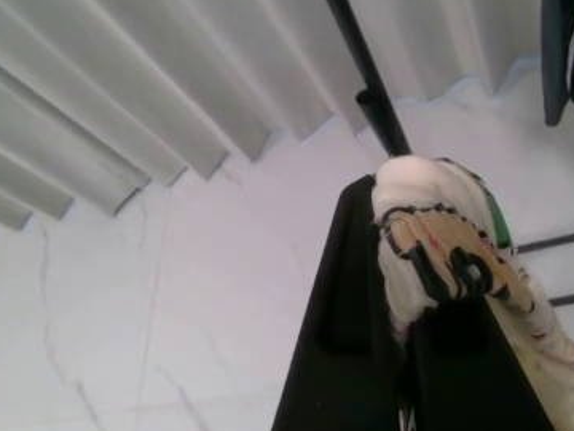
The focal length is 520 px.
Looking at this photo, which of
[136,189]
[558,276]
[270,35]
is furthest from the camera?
[136,189]

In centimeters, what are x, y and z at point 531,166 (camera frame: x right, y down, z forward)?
(62.9, -12.4, 126.7)

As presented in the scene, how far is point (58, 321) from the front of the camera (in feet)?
5.771

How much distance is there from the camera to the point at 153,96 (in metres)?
1.493

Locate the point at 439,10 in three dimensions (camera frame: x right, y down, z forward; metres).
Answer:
(0.390, -0.523, 1.275)

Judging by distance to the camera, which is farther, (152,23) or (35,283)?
(35,283)

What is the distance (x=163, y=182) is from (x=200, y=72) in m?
0.494

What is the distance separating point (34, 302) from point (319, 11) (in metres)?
1.360

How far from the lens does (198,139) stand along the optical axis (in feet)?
5.454

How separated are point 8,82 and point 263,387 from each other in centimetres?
105.6

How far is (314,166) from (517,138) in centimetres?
58.8

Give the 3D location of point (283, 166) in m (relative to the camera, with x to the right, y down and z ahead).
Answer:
(-0.007, -0.152, 1.631)

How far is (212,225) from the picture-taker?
5.400 ft

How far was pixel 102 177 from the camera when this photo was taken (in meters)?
1.787

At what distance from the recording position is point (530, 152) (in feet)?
4.222

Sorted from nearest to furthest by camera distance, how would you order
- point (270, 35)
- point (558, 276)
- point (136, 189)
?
1. point (558, 276)
2. point (270, 35)
3. point (136, 189)

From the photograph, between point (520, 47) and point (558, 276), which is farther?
point (520, 47)

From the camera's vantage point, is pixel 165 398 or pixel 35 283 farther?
pixel 35 283

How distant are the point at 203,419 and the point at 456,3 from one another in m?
1.235

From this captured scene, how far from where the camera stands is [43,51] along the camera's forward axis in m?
1.342

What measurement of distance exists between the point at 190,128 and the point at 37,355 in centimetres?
87.6

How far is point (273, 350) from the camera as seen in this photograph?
136.2cm

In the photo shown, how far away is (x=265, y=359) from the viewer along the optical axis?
1360 mm
